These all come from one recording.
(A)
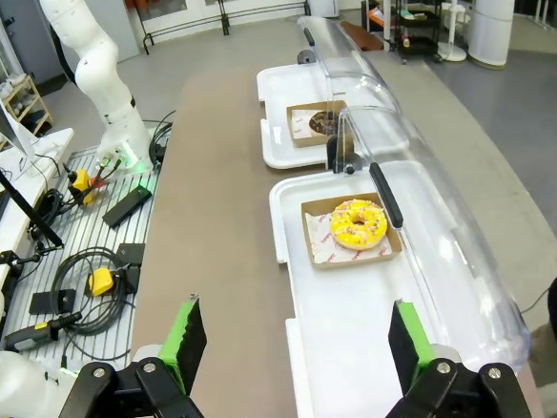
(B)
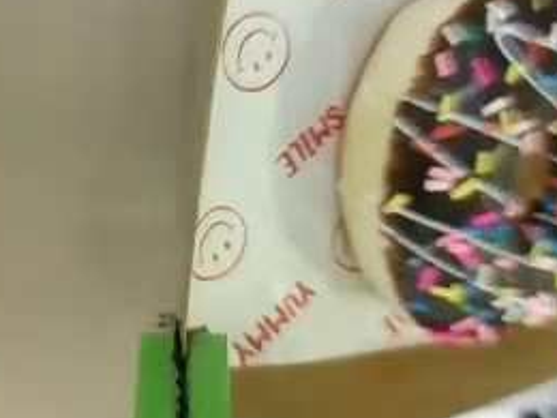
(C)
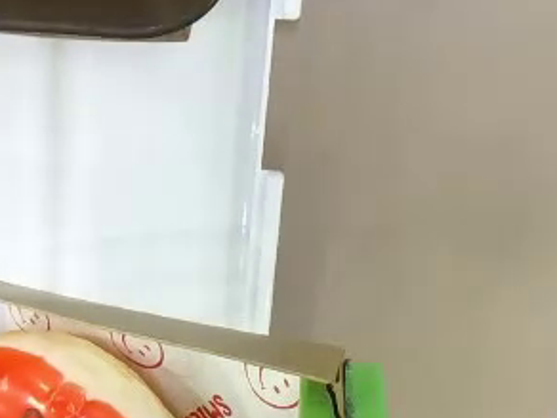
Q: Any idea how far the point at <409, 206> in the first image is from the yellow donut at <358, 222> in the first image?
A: Roughly 8.1 inches
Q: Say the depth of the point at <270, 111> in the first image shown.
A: Roughly 33.5 inches
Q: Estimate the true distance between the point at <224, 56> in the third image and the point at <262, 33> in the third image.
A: Roughly 1.3 inches
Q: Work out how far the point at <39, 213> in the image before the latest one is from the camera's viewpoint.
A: Roughly 12.4 inches
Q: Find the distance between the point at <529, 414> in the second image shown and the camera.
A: Roughly 13.6 inches
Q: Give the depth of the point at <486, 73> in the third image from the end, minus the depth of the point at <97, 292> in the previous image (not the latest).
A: 88.7 inches
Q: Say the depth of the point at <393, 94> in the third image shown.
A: Roughly 17.9 inches
